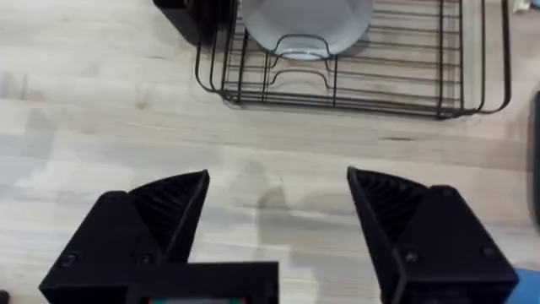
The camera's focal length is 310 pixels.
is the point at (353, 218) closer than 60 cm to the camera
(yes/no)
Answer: yes
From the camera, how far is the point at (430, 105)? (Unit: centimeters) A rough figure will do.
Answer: 48 cm
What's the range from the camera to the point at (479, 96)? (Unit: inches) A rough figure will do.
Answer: 19 in
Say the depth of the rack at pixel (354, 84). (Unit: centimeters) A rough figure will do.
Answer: 49 cm
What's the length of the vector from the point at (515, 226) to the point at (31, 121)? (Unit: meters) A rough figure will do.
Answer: 0.76 m
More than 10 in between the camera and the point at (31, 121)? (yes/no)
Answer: yes
